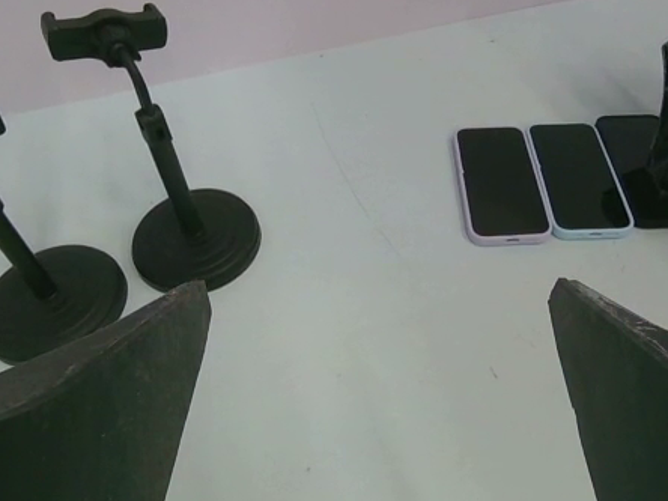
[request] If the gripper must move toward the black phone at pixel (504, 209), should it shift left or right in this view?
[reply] right
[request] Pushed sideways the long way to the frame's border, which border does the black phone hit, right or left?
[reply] left
